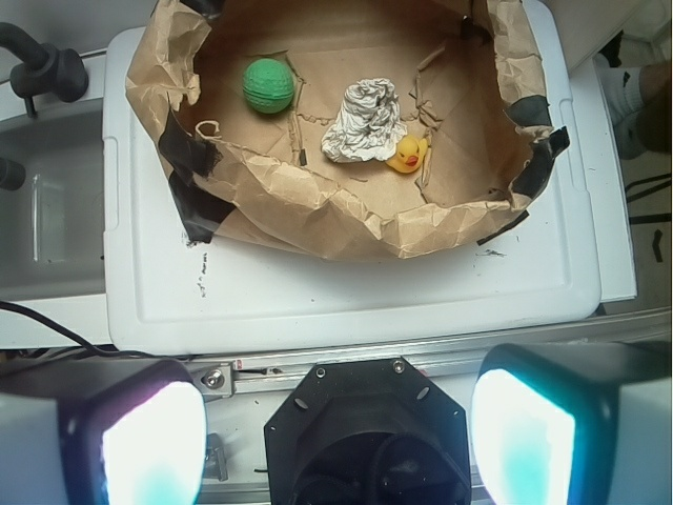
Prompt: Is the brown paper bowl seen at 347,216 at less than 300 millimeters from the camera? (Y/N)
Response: Y.

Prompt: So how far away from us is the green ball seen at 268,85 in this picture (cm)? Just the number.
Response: 26

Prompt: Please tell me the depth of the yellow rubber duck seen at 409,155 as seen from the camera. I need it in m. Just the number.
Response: 0.27

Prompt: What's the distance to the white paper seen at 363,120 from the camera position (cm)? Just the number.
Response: 27

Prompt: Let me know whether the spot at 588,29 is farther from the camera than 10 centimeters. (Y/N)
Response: Y.

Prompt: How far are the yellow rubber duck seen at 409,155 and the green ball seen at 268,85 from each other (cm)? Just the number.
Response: 12

